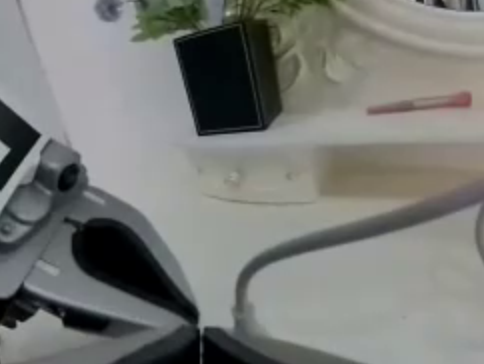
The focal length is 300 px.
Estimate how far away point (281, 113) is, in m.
0.383
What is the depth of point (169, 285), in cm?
18.6
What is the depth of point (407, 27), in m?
0.277
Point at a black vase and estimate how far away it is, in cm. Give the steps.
Pixel: (227, 75)
Endpoints: (218, 26), (245, 133)
Size in the image = sqrt((245 - 218)**2 + (133 - 26)**2) = 110 px
True size ~ 12.0 cm
Distance = focal length * true size / size in the image = 300 * 12.0 / 110 = 32.7 cm
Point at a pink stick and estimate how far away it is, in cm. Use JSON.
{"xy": [419, 103], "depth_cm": 27.9}
